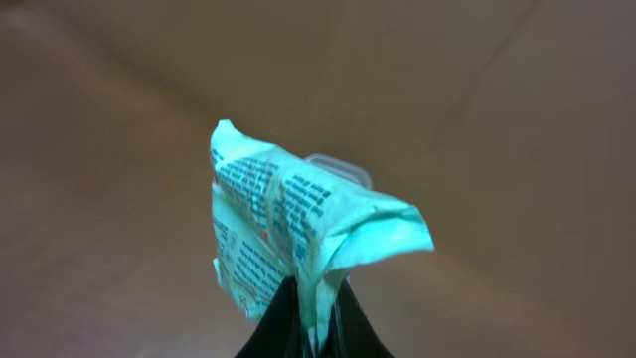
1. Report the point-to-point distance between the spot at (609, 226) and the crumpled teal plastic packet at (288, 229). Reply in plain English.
Best guess: 0.392 metres.
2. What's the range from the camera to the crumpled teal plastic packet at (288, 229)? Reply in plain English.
Roughly 0.091 metres from the viewpoint.
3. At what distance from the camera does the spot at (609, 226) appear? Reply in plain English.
That's 0.328 metres.
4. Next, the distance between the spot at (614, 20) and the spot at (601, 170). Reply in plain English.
Somewhere around 0.136 metres.
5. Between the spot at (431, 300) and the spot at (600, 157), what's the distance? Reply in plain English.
Close to 0.238 metres.
